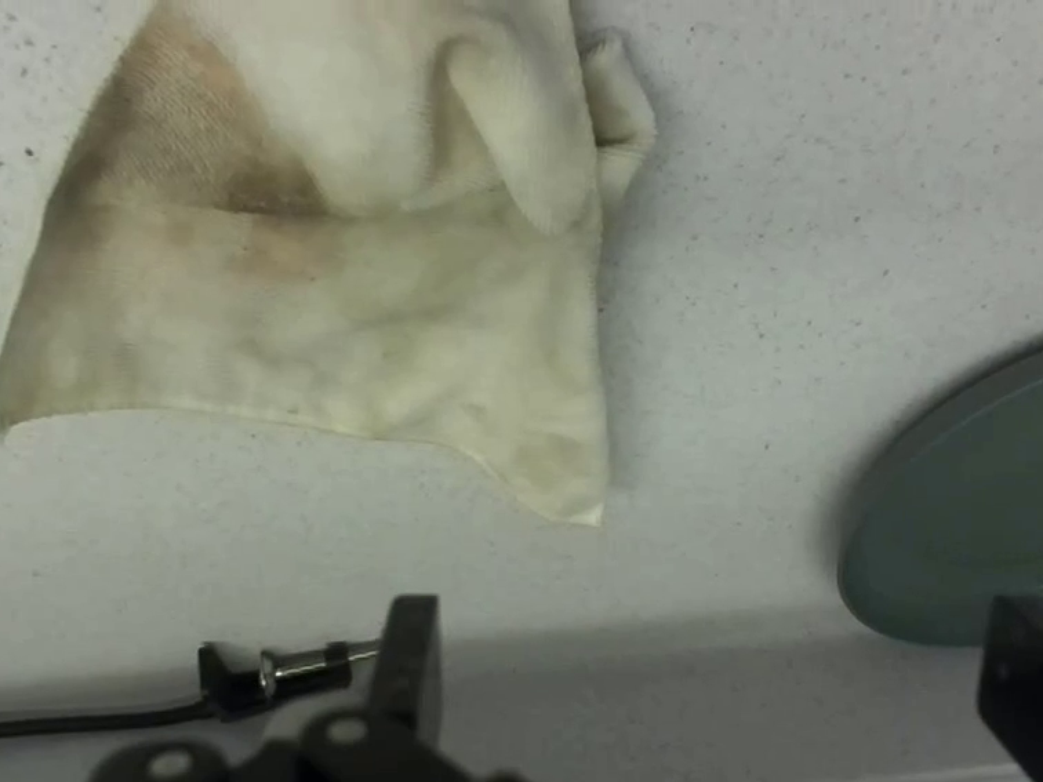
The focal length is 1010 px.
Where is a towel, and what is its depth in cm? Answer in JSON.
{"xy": [351, 160], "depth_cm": 35.5}
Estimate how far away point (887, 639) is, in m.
0.65
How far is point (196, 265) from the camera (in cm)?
38.5
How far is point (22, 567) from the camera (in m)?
0.52
